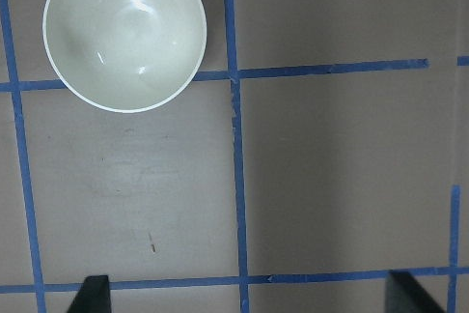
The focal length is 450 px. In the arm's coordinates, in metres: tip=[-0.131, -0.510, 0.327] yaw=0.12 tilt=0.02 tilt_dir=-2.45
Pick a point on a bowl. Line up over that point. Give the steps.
Bowl: pixel (124, 29)
Spot straight below the gripper: (227, 136)
Error right in the picture ≈ -0.107 m
Error up in the picture ≈ 0.119 m
Picture right, in the arm's axes = (cos(yaw), sin(yaw)) = (cos(0.12), sin(0.12)) = (0.993, 0.120)
Picture up, in the arm's axes = (-sin(yaw), cos(yaw)) = (-0.120, 0.993)
Move = error right × picture right + error up × picture up = -0.107 × (0.993, 0.120) + 0.119 × (-0.120, 0.993) = (-0.121, 0.105) m
New position = tip + move = (-0.131, -0.510) + (-0.121, 0.105) = (-0.252, -0.405) m
Length of the move = √((-0.121)² + 0.105²) = 0.160 m
Lined up already (within 0.02 m)? 0.160 ≥ 0.02, so no
